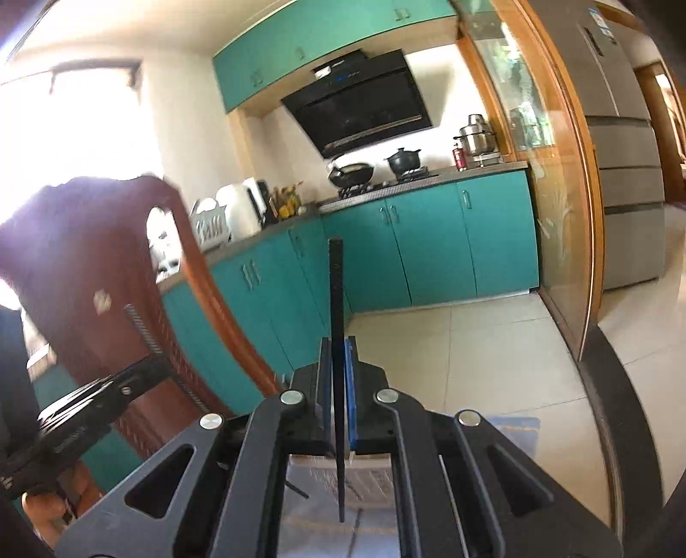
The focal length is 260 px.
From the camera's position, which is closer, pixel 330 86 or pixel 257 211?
pixel 257 211

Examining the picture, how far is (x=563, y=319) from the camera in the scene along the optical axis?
91.9cm

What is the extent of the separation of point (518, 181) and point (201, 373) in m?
1.707

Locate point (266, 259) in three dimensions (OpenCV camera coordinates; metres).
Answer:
(-0.326, -0.085, 1.147)

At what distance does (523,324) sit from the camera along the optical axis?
3.699 ft

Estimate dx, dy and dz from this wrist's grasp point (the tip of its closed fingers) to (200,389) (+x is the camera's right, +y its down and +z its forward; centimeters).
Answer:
(-21.3, 13.4, 20.6)

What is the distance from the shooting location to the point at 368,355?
1.378m

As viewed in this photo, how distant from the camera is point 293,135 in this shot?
1.989 metres

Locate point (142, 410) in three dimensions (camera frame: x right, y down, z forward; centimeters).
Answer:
(-26.3, 17.7, 24.5)

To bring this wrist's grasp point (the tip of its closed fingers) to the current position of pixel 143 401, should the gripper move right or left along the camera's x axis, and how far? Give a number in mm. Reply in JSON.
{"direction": "left", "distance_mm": 265}

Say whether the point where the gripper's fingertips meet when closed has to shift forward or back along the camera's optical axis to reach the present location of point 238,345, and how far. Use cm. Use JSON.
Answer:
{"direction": "forward", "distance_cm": 29.8}

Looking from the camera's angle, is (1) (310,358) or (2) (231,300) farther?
(1) (310,358)

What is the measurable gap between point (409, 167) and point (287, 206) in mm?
994

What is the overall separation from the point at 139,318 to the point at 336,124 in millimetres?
1835

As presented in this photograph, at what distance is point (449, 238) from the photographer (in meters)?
1.404

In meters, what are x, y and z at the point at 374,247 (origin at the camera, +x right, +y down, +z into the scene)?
(0.218, -0.185, 1.596)

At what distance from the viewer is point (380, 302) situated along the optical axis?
5.697 feet

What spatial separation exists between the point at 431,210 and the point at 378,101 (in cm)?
86.2

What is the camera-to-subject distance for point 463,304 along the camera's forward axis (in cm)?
152.3

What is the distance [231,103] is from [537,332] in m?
2.512

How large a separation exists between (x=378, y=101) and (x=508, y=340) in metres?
1.655

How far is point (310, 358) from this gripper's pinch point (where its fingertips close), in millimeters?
1260

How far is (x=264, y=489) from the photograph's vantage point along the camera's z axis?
4.4cm

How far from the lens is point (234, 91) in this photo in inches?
60.69

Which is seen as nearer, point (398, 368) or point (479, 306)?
point (398, 368)

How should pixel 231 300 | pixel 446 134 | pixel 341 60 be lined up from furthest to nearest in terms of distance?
1. pixel 446 134
2. pixel 341 60
3. pixel 231 300

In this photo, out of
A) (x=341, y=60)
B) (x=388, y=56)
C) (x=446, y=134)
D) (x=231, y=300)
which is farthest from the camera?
(x=446, y=134)
